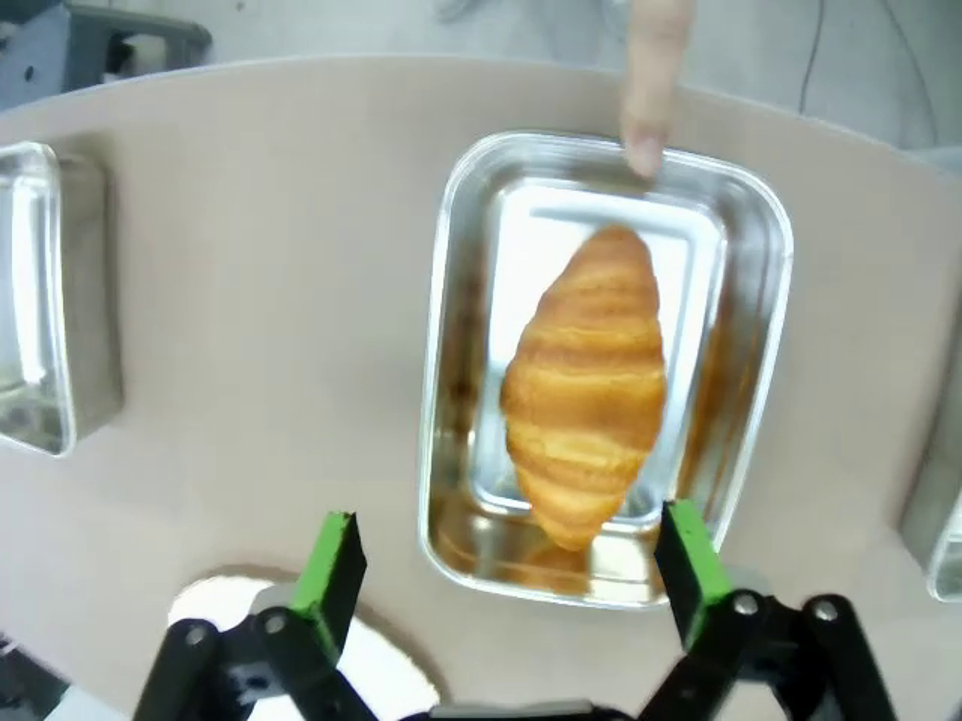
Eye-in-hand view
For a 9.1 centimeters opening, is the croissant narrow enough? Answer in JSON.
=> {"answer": true}
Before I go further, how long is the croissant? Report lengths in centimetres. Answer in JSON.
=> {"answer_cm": 12.6}
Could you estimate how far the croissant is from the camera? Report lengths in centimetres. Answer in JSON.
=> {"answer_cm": 20.4}
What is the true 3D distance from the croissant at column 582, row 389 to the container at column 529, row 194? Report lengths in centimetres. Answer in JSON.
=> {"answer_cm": 8.7}
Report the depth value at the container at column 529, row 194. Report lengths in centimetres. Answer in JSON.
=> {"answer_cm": 22.4}
